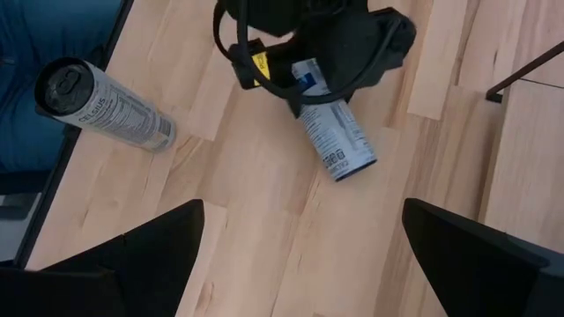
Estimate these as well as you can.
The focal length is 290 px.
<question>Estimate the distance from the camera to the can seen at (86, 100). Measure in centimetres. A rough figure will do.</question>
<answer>24 cm.</answer>
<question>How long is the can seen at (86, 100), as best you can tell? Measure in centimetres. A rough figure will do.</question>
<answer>15 cm.</answer>
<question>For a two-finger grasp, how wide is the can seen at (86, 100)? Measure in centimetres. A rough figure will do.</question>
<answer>5 cm.</answer>
